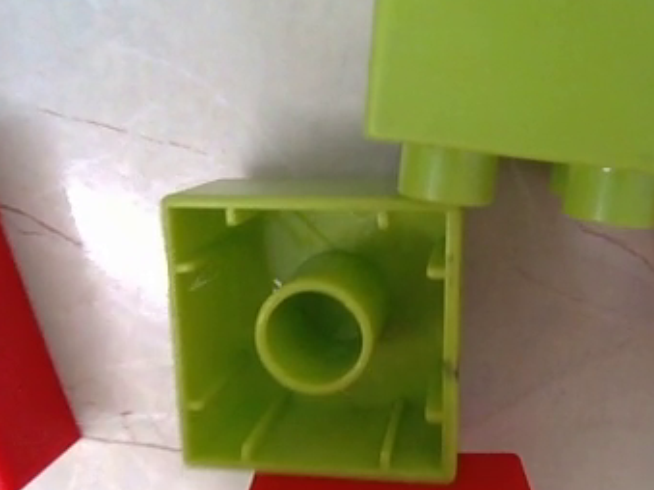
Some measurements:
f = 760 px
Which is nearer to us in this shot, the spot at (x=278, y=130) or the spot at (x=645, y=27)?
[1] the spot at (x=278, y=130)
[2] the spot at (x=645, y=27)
2

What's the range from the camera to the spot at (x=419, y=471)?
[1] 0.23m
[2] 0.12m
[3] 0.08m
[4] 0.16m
3

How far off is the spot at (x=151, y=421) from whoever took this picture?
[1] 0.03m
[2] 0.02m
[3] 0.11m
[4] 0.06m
3

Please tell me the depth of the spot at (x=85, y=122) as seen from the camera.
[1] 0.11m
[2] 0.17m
1

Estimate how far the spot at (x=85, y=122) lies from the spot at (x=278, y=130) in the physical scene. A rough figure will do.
0.03m

